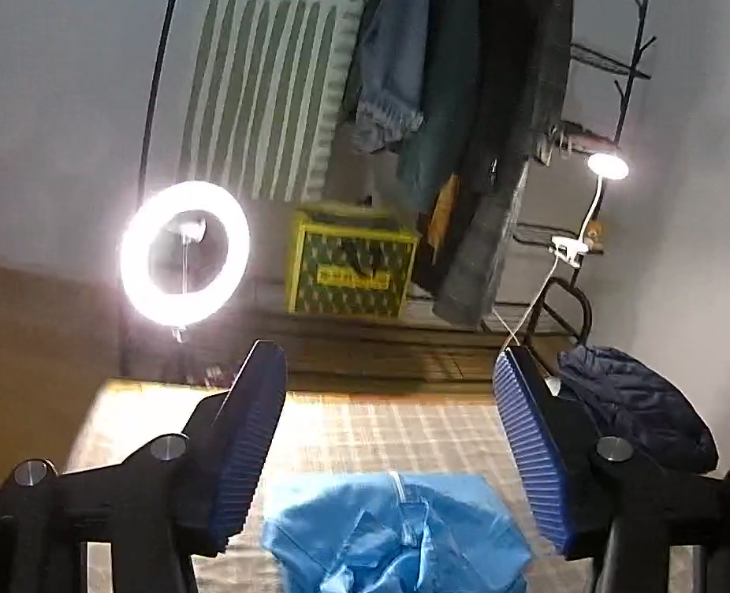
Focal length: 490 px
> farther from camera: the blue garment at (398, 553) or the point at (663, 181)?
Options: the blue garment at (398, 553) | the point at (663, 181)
the point at (663, 181)
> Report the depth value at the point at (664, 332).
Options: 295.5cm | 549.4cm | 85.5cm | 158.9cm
158.9cm
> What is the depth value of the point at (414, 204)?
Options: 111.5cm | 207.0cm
111.5cm
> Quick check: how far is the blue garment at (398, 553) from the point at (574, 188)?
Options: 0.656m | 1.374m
1.374m
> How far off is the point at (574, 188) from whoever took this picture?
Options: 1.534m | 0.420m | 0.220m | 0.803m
1.534m
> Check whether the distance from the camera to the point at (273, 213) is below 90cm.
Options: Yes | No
No
